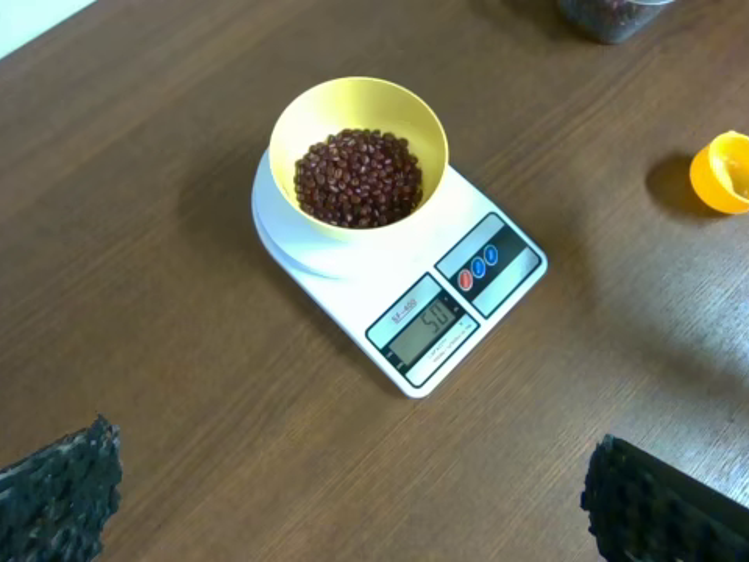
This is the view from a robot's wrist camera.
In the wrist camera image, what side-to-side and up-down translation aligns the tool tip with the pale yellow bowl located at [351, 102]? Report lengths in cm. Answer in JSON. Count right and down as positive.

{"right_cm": -0.7, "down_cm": -2.7}

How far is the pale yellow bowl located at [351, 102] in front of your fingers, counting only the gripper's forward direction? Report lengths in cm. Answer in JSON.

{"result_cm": 32.1}

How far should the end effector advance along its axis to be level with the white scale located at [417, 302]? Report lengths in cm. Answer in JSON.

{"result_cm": 25.6}

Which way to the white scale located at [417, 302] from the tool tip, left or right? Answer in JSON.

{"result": "right"}

